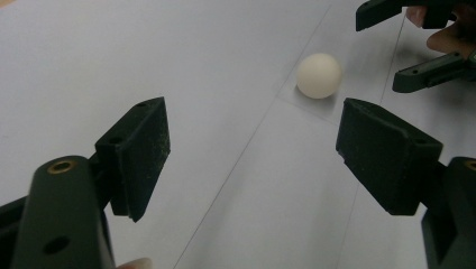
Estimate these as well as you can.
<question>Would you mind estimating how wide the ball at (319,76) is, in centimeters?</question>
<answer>~3.9 centimetres.</answer>
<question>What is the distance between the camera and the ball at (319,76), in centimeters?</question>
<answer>~20.5 centimetres.</answer>
